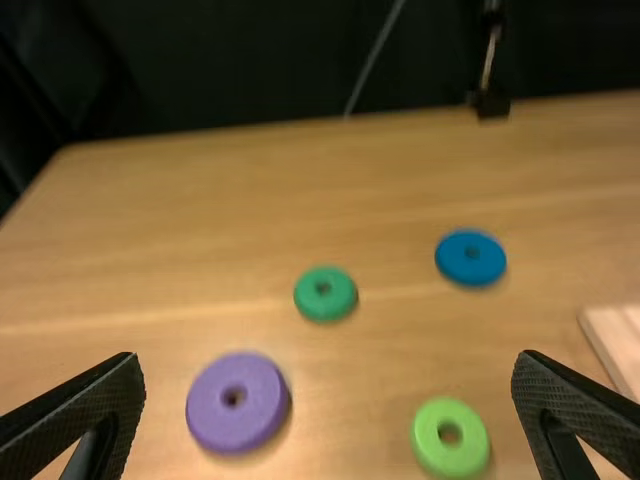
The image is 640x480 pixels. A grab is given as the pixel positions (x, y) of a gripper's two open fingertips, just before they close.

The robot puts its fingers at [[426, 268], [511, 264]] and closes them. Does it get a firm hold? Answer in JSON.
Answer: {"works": true}

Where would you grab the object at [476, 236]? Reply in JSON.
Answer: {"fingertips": [[424, 251], [515, 275]]}

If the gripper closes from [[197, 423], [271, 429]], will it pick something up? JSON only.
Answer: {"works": false, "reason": "too_narrow"}

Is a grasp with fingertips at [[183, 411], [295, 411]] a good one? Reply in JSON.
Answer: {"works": true}

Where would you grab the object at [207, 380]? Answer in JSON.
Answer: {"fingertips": [[184, 440], [288, 373]]}

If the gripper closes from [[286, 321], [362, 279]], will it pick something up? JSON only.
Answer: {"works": true}

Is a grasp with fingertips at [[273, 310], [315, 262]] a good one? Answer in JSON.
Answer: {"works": false, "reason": "slips"}

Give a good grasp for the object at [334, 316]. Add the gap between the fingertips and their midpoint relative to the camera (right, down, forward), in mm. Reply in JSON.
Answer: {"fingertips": [[283, 303], [366, 293]], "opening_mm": 79, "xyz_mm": [2, 58, 370]}

